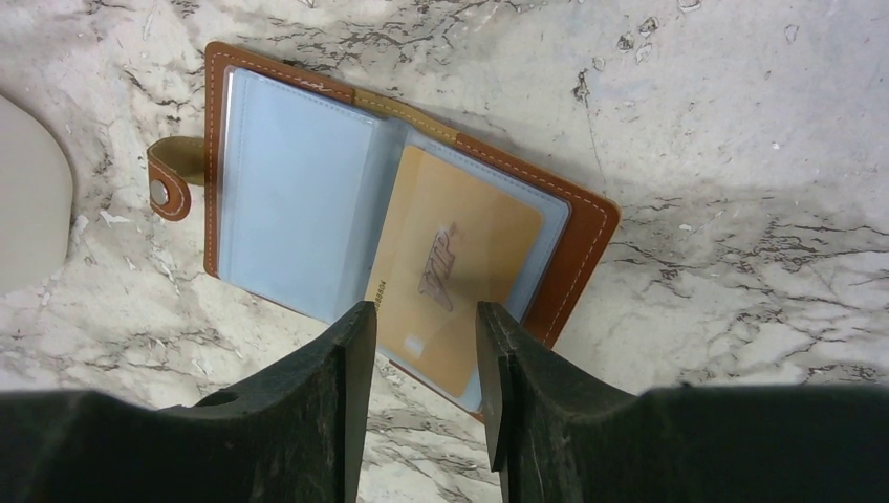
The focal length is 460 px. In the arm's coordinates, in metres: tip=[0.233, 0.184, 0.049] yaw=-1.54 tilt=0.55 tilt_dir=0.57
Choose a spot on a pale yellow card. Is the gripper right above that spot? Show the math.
Pale yellow card: pixel (461, 230)
Going straight down, the gripper lands at: (443, 286)
Error right in the image ≈ 0.007 m
Error up in the image ≈ 0.023 m
Image right, in the arm's axes = (cos(yaw), sin(yaw)) = (cos(-1.54), sin(-1.54)) = (0.031, -1.000)
Image up, in the arm's axes = (-sin(yaw), cos(yaw)) = (1.000, 0.031)
Move = error right × image right + error up × image up = 0.007 × (0.031, -1.000) + 0.023 × (1.000, 0.031) = (0.023, -0.006) m
New position = tip + move = (0.233, 0.184) + (0.023, -0.006) = (0.256, 0.178) m
Distance to move = √(0.023² + (-0.006)²) = 0.024 m
Lined up (within 0.02 m)? 0.024 ≥ 0.02, so no
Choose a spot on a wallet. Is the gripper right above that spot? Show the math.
Wallet: pixel (371, 209)
Going straight down, the gripper lands at: (443, 286)
Error right in the image ≈ -0.029 m
Error up in the image ≈ 0.025 m
Image right, in the arm's axes = (cos(yaw), sin(yaw)) = (cos(-1.54), sin(-1.54)) = (0.031, -1.000)
Image up, in the arm's axes = (-sin(yaw), cos(yaw)) = (1.000, 0.031)
Move = error right × image right + error up × image up = -0.029 × (0.031, -1.000) + 0.025 × (1.000, 0.031) = (0.024, 0.030) m
New position = tip + move = (0.233, 0.184) + (0.024, 0.030) = (0.257, 0.214) m
Distance to move = √(0.024² + 0.030²) = 0.038 m
Lined up (within 0.02 m)? 0.038 ≥ 0.02, so no
